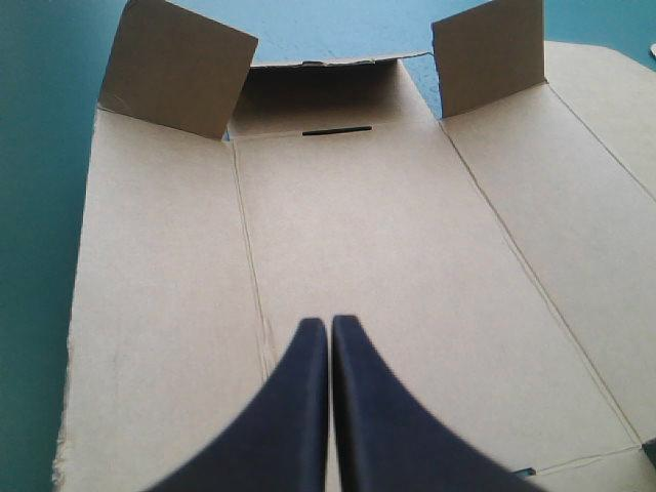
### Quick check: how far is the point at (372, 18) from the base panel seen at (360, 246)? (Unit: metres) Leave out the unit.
0.334

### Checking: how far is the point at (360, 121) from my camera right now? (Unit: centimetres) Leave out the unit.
44.5

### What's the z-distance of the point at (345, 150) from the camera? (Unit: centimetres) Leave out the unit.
41.9

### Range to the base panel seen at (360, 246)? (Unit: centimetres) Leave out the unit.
34.7

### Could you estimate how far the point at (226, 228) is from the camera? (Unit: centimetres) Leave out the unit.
35.1

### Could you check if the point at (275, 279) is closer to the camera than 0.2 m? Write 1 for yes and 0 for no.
0

